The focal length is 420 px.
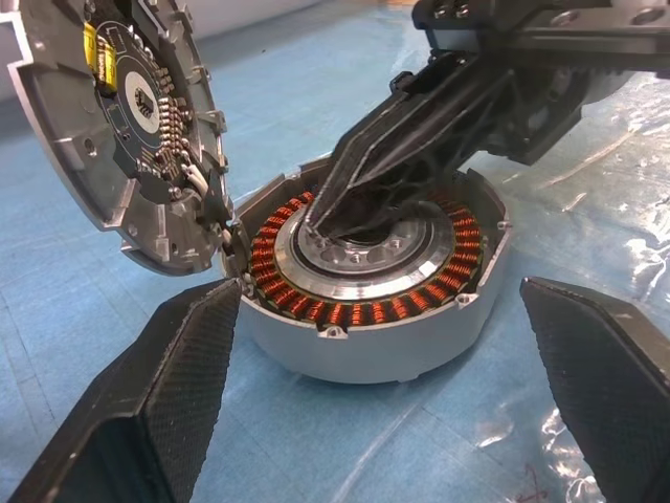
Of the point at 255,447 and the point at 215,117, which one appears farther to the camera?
the point at 215,117

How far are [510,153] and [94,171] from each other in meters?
0.123

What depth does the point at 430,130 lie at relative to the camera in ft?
0.391

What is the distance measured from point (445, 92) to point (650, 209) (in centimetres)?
12.0

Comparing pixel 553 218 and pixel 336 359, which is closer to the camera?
pixel 336 359

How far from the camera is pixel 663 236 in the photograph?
162 millimetres

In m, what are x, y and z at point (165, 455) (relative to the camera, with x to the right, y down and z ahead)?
(-0.026, 0.031, 0.063)

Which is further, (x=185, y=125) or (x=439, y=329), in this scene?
(x=185, y=125)

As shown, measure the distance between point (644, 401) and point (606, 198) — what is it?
0.492 ft

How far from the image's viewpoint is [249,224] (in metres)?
0.156

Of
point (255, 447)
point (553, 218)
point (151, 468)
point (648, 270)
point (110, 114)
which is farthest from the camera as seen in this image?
point (553, 218)

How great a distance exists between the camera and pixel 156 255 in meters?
0.094

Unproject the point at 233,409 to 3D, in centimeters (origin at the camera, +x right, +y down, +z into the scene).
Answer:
(-3.1, 4.8, 12.7)

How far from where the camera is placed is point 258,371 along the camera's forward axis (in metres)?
0.136

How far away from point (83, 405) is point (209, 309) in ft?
0.098

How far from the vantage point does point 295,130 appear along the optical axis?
291 mm

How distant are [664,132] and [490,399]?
0.201 metres

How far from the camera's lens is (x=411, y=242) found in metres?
0.131

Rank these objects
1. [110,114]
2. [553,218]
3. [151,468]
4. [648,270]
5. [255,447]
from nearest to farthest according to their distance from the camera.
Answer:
[151,468]
[110,114]
[255,447]
[648,270]
[553,218]

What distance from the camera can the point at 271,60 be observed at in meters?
0.447

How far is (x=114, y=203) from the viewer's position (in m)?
0.082

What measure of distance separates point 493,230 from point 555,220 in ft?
0.195

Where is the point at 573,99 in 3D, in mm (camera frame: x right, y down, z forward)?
(76, -50, 130)
